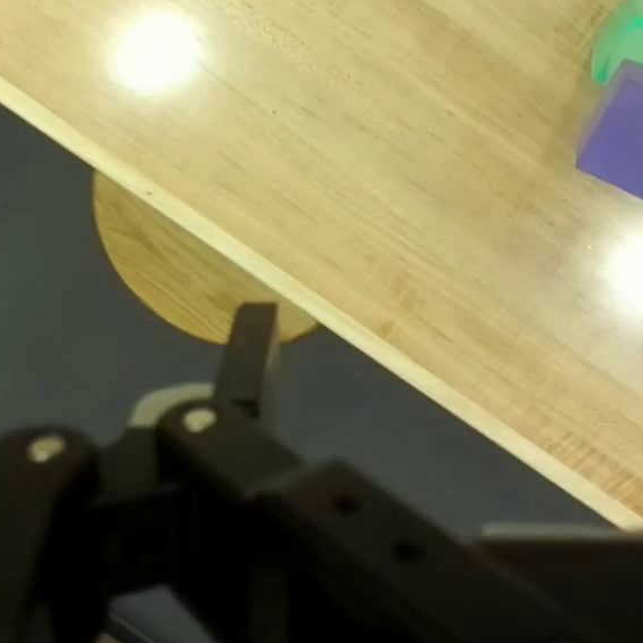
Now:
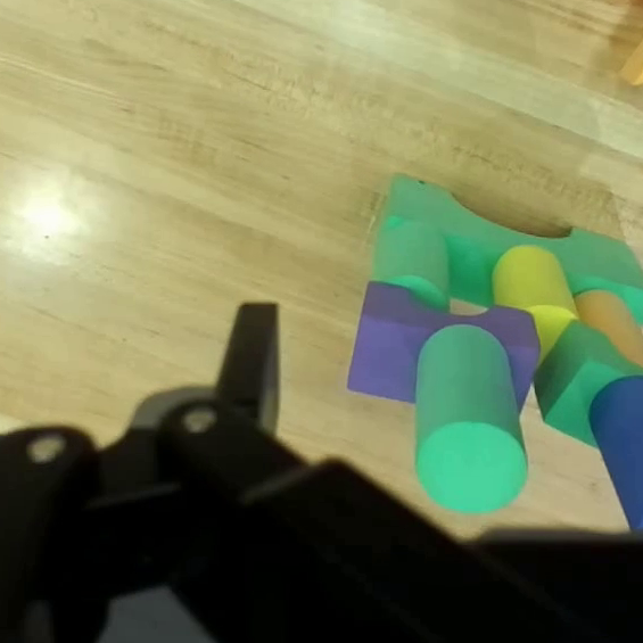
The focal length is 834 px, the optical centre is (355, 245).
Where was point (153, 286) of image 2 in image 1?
[321, 59]
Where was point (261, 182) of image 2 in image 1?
out of view
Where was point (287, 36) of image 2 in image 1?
out of view
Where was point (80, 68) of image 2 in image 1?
out of view
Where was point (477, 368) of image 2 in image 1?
out of view
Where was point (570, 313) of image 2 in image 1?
out of view
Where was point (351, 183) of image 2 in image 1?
out of view
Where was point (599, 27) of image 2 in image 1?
out of view
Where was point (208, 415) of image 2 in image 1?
on the gripper
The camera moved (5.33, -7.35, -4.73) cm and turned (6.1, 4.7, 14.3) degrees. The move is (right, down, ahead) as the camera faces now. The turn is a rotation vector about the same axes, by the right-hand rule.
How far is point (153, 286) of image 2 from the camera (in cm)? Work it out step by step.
In image 1: (321, 59)
Lens distortion: small
Without the rotation = (321, 59) rotated by (-6.1, -4.7, -14.3) degrees = (220, 171)
Shift in y = 171 − 286 = -115 px
Pixels from centre = 171 − 245 = -74 px
Depth = (focal length × move down − pixels from centre × move ahead) / shift = (834 × (-7.35) − (-74) × (-4.73)) / (-115) = (-6129.9 − 350.02) / (-115) = -6479.92 / (-115) = 56.3 cm
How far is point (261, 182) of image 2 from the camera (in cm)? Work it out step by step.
In image 1: out of view, so can't triangulate
Depth by eye ≈ 52.8 cm
